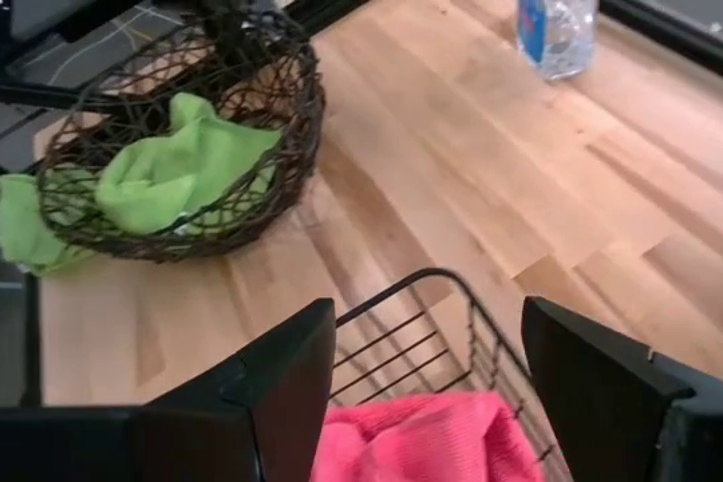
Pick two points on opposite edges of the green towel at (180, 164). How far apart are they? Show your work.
Physical span ≈ 14.1 cm
Edge pixels: (119, 226), (224, 121)
Span in the image = √((224 - 119)² + (226 - 121)²) = 148 px
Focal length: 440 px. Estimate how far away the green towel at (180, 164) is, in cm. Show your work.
Distance = focal length × physical span / span in the image = 440 × 14.1 / 148 = 41.9 cm
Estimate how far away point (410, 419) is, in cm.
26.7
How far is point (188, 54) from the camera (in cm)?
63.1
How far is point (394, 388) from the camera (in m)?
0.35
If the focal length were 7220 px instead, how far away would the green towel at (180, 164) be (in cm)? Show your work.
Distance = focal length × physical span / span in the image = 7220 × 14.1 / 148 = 687.9 cm
